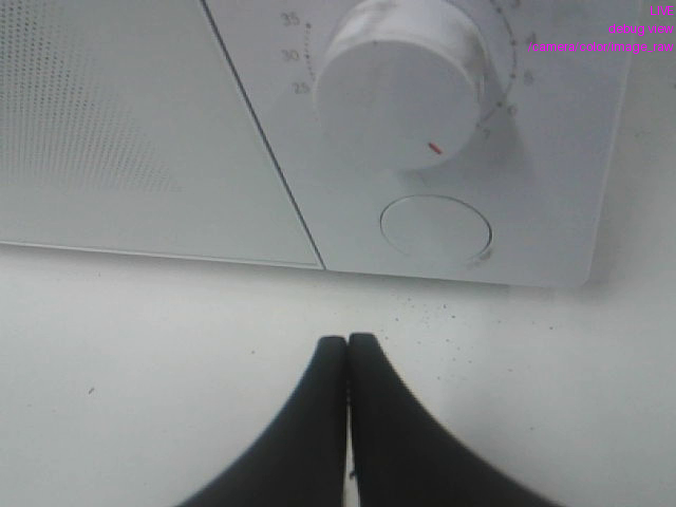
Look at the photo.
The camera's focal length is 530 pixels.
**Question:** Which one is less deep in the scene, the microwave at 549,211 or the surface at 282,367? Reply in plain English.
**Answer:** Comparing how far the microwave at 549,211 and the surface at 282,367 are from the camera, the nearer is the microwave at 549,211.

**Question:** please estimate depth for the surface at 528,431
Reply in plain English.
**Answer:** The z-distance from the camera to the surface at 528,431 is 16.1 centimeters.

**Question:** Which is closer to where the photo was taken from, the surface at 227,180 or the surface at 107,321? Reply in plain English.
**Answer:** The surface at 227,180 and the surface at 107,321 differ in depth, and the closer of them is the surface at 227,180.

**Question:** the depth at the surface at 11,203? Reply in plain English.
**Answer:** Relative to the camera, the surface at 11,203 sits at a depth of 22.0 centimeters.

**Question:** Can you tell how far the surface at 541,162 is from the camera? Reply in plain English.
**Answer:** The distance between the lens and the surface at 541,162 is 13.0 centimeters.

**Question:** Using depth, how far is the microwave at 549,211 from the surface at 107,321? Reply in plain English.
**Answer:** The distance of the microwave at 549,211 from the surface at 107,321 is about 18.1 centimeters.

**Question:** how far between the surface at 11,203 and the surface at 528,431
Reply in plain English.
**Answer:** In the real scene, the surface at 11,203 and the surface at 528,431 are separated by 21.3 centimeters, point to point.

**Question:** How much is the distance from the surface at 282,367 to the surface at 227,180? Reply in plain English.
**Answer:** The distance of the surface at 282,367 from the surface at 227,180 is about 7.2 centimeters.

